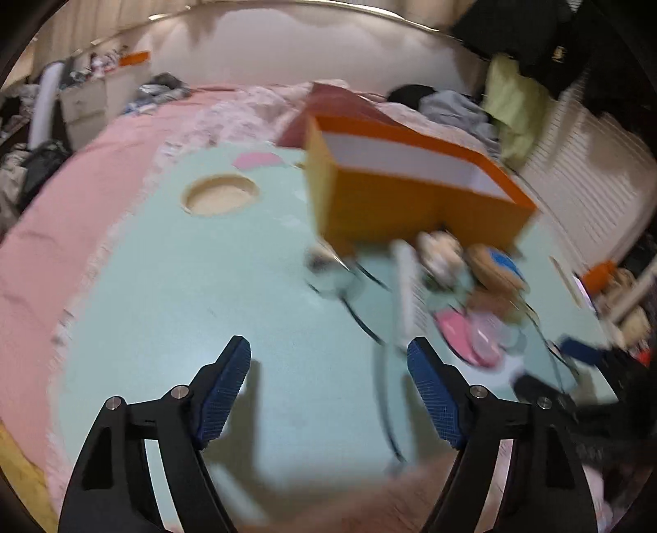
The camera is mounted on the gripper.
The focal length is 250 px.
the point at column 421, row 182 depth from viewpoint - 15.7 cm
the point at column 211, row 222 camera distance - 19.3 cm
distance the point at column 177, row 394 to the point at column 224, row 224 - 15.6 cm
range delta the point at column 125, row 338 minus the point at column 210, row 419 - 5.1 cm
